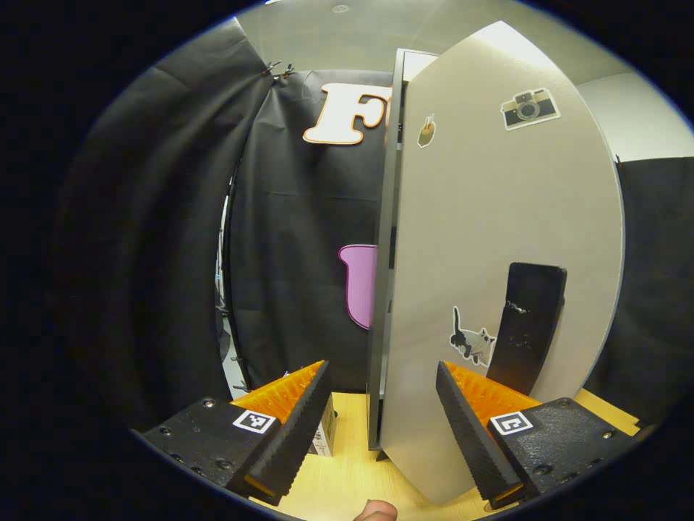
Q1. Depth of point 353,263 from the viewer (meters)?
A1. Roughly 0.655 meters from the viewpoint.

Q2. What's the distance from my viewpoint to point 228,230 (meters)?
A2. Around 0.605 meters.

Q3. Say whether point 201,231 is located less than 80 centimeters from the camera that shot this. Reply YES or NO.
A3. YES

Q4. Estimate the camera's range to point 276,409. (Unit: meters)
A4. About 0.082 meters.

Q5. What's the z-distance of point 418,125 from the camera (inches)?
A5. Looks like 9.2 inches.

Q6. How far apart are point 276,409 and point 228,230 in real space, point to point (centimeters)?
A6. Roughly 63.4 centimeters.

